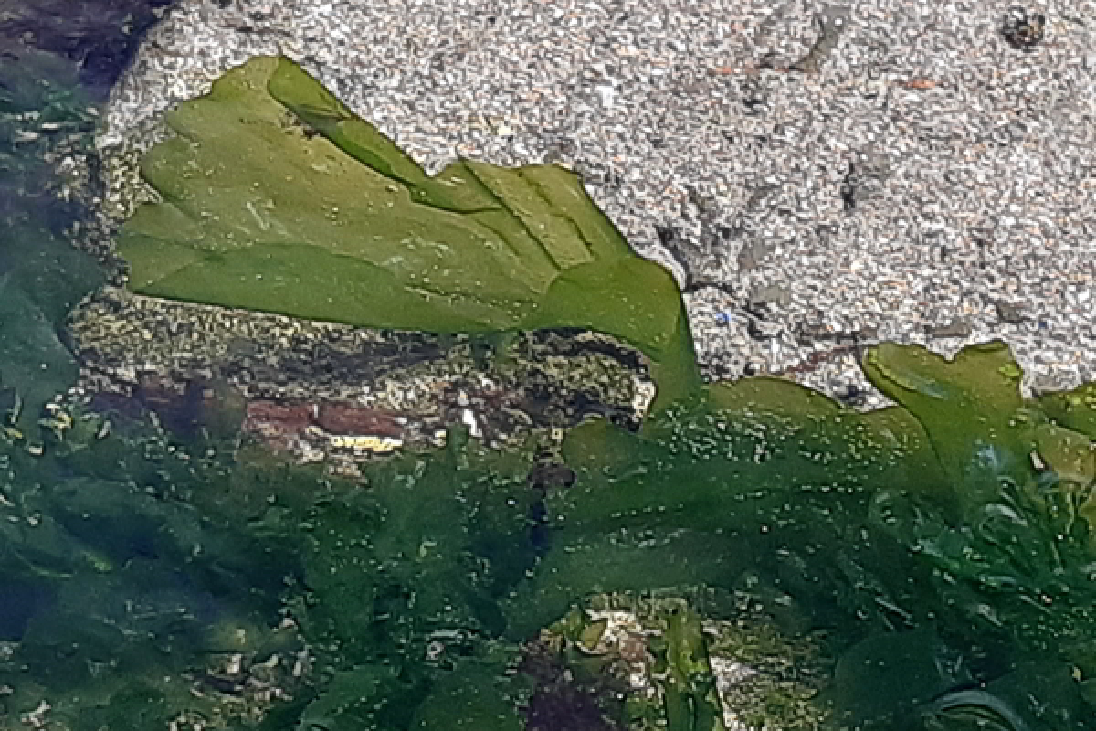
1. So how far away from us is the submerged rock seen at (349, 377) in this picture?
42.6 centimetres
